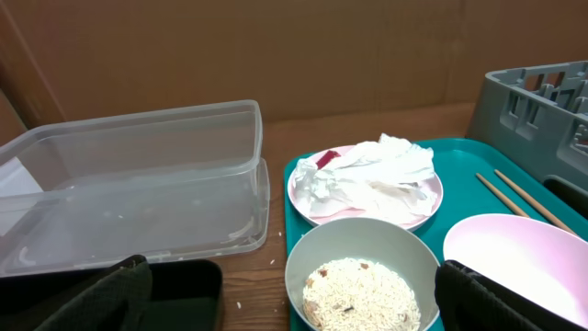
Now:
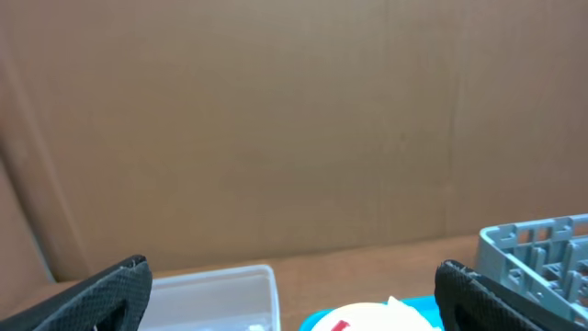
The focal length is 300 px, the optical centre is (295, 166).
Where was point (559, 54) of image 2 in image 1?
out of view
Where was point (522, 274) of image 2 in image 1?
[526, 101]
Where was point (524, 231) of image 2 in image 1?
[533, 76]
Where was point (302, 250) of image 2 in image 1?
[293, 114]
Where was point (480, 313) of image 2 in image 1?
on the gripper
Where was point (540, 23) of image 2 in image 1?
out of view
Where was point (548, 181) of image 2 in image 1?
[568, 39]
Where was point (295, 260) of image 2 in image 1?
[285, 123]
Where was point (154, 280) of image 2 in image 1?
[132, 115]
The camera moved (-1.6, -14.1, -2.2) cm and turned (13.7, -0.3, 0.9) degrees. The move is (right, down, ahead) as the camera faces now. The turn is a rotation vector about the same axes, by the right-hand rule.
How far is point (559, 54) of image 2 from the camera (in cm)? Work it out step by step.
Match in image 1: out of view, so can't triangulate
Depth by eye ≈ 53.8 cm
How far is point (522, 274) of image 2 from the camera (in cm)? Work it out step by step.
Match in image 1: (526, 101)
Lens distortion: small
Without the rotation = (526, 101) rotated by (-13.7, 0.3, -0.9) degrees = (522, 170)
Disparity in y = 170 - 274 = -104 px
Pixels from centre = 170 - 166 = 4 px
Depth = (focal length · move down - pixels from centre · move ahead) / disparity = (300 · (-14.1) - 4 · (-2.2)) / (-104) = (-4230 - (-8.8)) / (-104) = -4221.2 / (-104) = 40.6 cm
